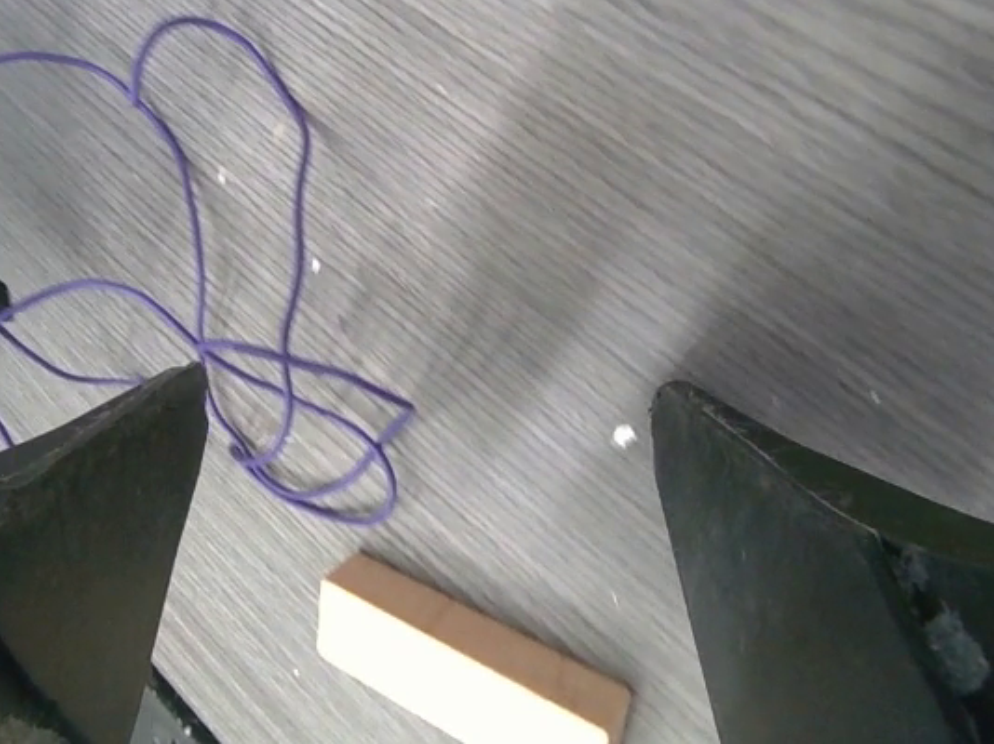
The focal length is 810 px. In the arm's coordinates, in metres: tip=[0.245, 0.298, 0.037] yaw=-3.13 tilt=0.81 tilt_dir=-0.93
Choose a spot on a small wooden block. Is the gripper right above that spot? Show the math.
Small wooden block: at (455, 668)
Going straight down, the gripper lands at: (490, 353)
Offset right in the picture ~ -0.001 m
Offset up in the picture ~ -0.072 m
Picture right, in the arm's axes = (cos(yaw), sin(yaw)) = (cos(-3.13), sin(-3.13)) = (-1.000, -0.012)
Picture up, in the arm's axes = (-sin(yaw), cos(yaw)) = (0.012, -1.000)
Move = offset right * picture right + offset up * picture up = -0.001 * (-1.000, -0.012) + (-0.072) * (0.012, -1.000) = (0.000, 0.072) m
Target = tip + move = (0.245, 0.298) + (0.000, 0.072) = (0.245, 0.370) m
Length of the move = sqrt(0.000**2 + 0.072**2) = 0.072 m
Lined up (within 0.02 m)? 0.072 >= 0.02, so no
